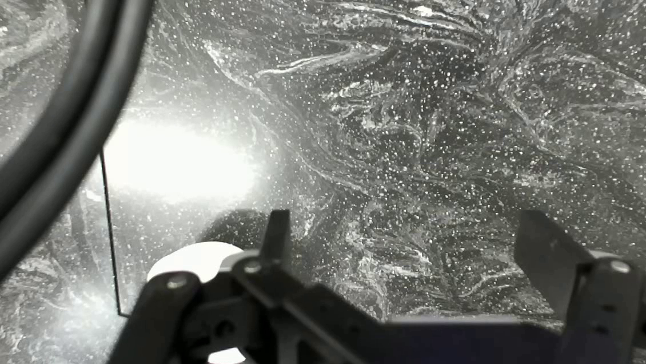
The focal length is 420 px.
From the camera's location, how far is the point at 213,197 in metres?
0.388

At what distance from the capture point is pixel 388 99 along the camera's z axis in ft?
1.038

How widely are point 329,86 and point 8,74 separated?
0.317 metres

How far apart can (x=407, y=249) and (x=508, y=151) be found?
0.370 ft

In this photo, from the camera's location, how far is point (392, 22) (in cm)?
29.7

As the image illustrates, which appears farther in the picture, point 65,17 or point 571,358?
point 65,17

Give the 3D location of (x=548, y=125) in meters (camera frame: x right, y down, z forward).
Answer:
(0.158, -0.040, 0.295)

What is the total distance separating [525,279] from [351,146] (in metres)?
0.176

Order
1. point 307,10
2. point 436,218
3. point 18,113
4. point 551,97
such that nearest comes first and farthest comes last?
point 551,97
point 307,10
point 436,218
point 18,113

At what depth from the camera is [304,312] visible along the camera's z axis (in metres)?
0.089

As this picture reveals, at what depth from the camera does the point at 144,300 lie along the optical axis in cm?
10.0

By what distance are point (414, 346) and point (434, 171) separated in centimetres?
26.0

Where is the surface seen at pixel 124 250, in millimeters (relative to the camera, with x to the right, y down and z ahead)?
(-207, 71, 439)

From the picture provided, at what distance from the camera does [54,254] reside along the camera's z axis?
0.468 metres

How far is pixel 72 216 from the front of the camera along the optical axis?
44.0cm

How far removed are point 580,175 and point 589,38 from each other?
94 mm

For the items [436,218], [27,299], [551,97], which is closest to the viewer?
[551,97]

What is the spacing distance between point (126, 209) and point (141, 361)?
1.224ft

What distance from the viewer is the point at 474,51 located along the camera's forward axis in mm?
290

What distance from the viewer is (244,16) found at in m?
0.323

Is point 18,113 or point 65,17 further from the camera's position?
point 18,113

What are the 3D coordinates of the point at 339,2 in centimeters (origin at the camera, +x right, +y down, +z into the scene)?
(1.2, -13.0, 30.1)
